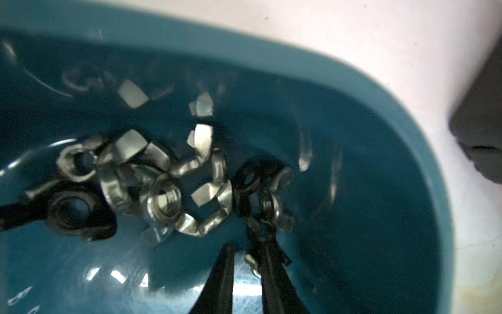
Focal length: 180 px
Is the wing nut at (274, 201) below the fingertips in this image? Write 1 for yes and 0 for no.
0.

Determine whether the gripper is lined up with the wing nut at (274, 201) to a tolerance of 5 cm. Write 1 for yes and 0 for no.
1

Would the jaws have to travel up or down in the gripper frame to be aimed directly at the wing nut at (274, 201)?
Up.

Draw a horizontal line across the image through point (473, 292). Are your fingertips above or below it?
Above.

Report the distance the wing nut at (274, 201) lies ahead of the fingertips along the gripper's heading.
0.7 cm.

